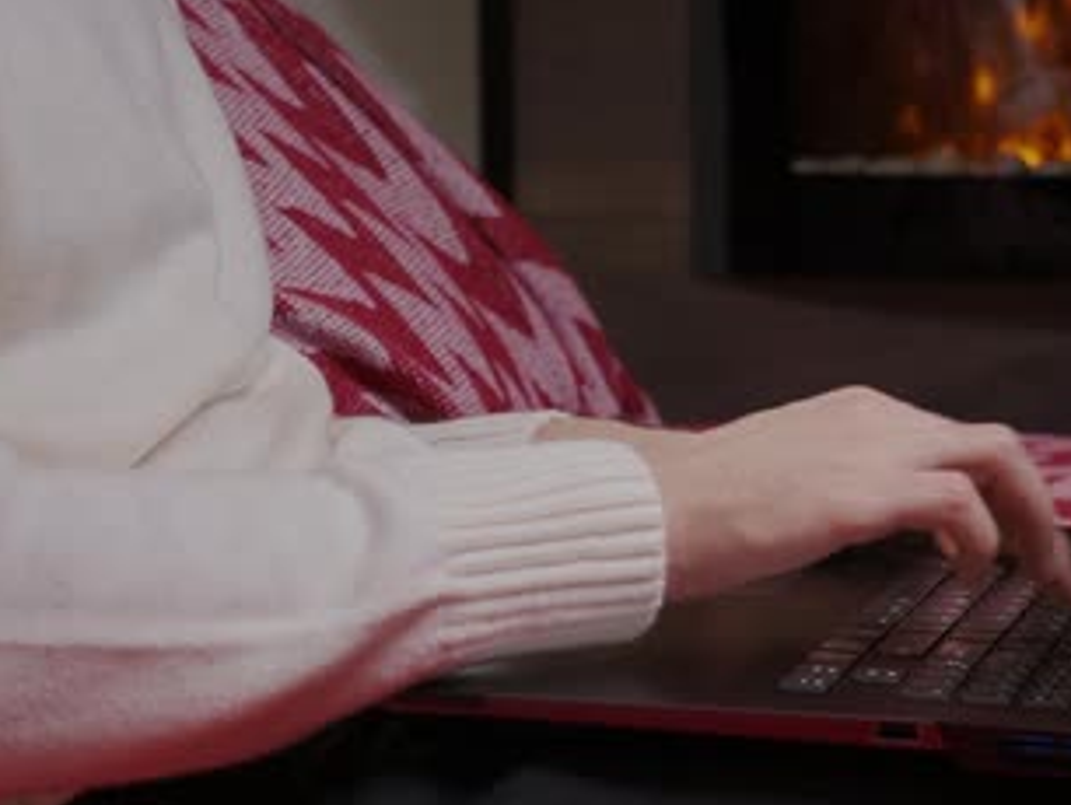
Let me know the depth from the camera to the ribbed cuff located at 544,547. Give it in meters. roughly 1.088 m
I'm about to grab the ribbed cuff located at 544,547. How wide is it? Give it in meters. roughly 0.072 m
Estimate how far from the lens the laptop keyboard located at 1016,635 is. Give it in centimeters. roughly 116.0 cm
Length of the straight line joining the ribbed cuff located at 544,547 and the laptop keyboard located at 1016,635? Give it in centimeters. roughly 16.8 cm
